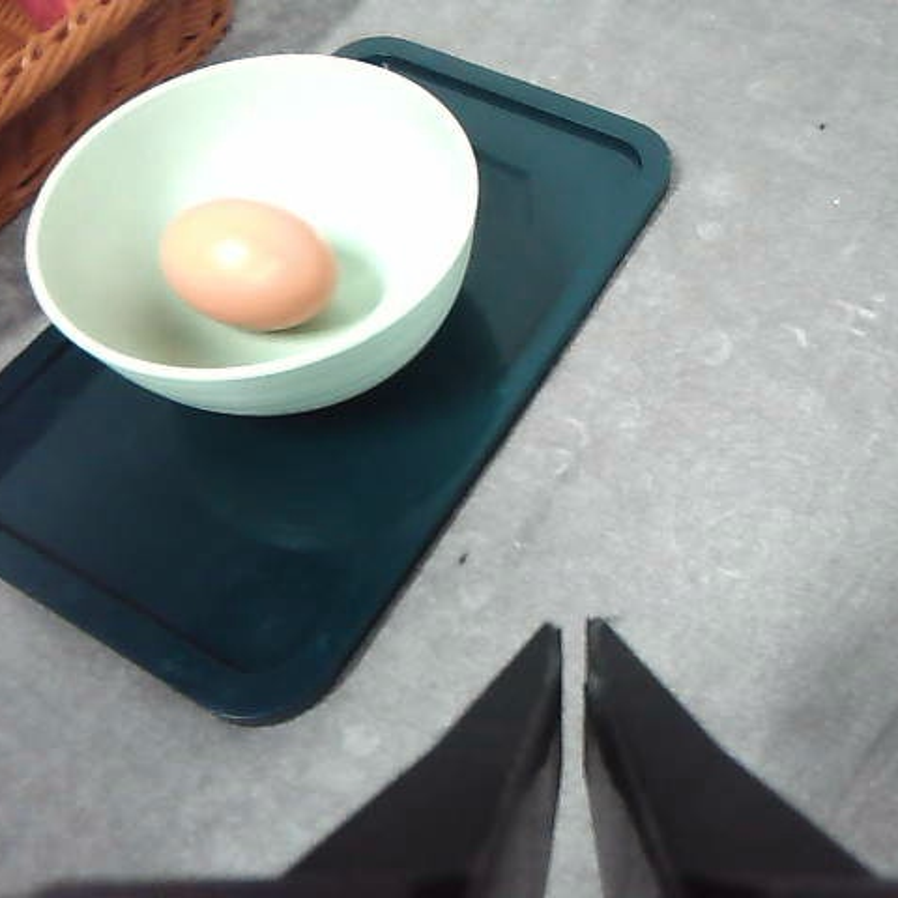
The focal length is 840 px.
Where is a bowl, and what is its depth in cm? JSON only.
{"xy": [328, 139], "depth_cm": 29.6}
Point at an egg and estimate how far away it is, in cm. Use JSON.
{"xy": [242, 260], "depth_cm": 26.4}
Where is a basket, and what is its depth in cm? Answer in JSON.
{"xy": [38, 88], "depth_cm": 28.2}
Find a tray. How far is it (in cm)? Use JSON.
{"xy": [229, 550], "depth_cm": 26.2}
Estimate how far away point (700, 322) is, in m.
0.308
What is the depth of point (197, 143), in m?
0.287
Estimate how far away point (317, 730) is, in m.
0.239
